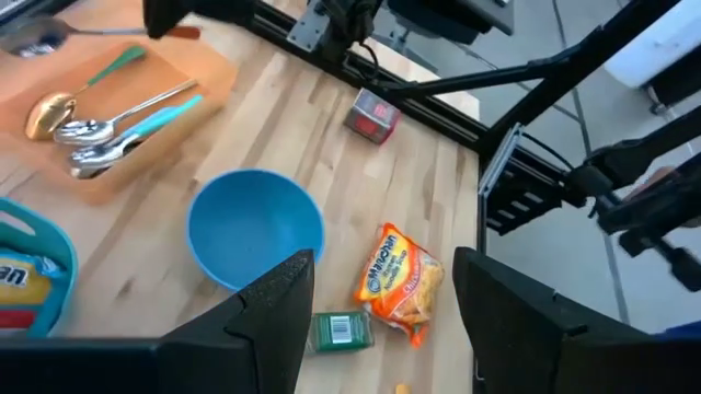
With the gripper as reference, the bowl located at (x=254, y=215) sits to the left.
For the fingers to line up with the metal spoon located at (x=83, y=132), the hand should shift 324 mm left.
